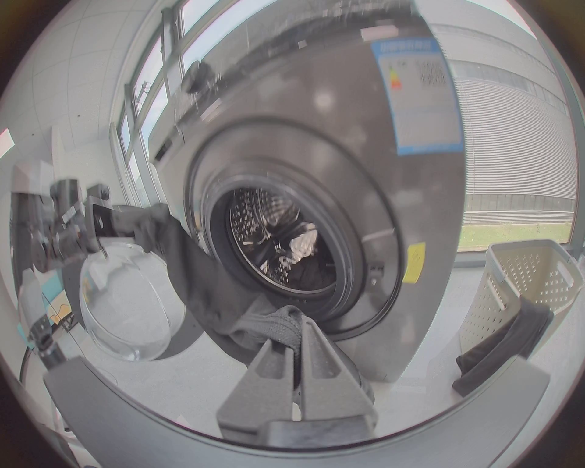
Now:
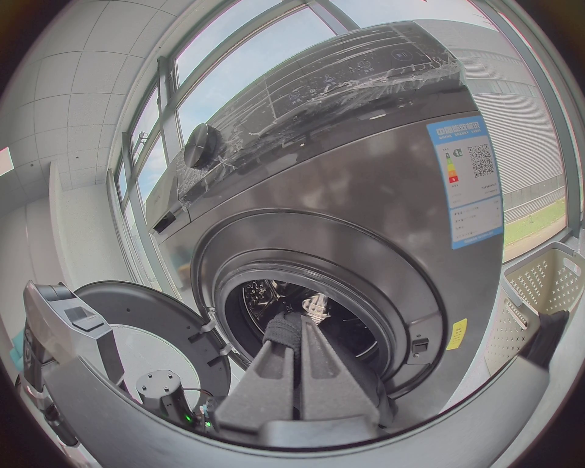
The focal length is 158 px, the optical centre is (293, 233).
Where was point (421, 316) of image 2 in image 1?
[375, 231]
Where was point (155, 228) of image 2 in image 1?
[156, 157]
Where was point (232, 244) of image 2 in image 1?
[217, 158]
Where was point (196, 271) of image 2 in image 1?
[188, 191]
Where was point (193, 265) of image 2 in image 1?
[186, 185]
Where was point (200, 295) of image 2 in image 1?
[191, 215]
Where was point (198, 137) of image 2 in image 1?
[192, 71]
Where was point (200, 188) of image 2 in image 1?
[192, 111]
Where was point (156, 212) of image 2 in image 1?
[157, 143]
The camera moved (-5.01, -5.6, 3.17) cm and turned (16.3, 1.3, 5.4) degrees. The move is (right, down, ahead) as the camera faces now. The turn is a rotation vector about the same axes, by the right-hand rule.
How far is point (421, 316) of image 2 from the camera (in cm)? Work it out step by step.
Same point in image 1: (375, 231)
Lens distortion: too large to triangulate
Depth by eye ~ 13.4 cm
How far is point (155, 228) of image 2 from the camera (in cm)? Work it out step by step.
Same point in image 1: (156, 157)
Lens distortion: too large to triangulate
Depth by eye ~ 28.5 cm
